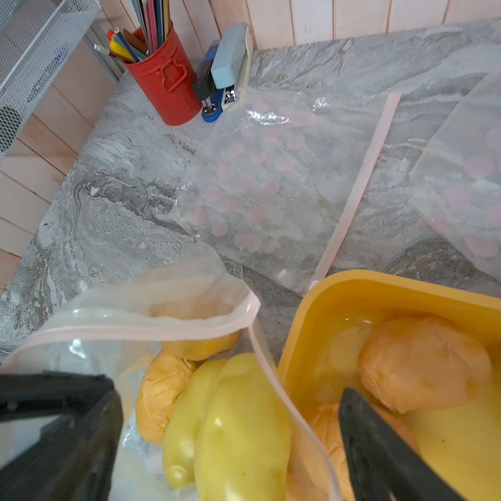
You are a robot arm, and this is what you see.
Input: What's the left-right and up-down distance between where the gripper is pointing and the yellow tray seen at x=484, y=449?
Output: right 192 millimeters, down 137 millimeters
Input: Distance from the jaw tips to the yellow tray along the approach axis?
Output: about 66 millimeters
